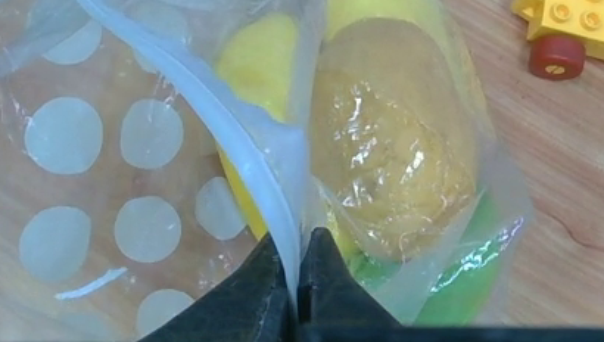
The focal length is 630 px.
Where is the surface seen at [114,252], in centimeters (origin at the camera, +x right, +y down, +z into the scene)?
(-8.2, 3.6, 28.2)

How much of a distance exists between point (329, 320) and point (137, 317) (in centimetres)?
21.4

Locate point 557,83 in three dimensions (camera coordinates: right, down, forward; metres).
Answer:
(0.136, -0.047, 0.330)

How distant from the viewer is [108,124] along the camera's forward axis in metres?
0.275

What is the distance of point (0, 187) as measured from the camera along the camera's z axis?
0.291 meters

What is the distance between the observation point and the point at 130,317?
283mm

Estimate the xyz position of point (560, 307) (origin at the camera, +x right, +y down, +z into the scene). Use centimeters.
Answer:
(12.7, 6.7, 30.6)

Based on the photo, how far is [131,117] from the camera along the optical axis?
274 millimetres

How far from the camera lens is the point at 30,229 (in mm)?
288

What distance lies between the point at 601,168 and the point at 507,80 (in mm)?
67

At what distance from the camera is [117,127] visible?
10.83 inches

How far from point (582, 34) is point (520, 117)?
0.050m

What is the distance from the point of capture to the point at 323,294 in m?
0.099

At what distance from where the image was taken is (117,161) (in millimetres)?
277

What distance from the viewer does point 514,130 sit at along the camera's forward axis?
0.322 meters

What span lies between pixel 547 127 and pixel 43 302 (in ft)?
0.852
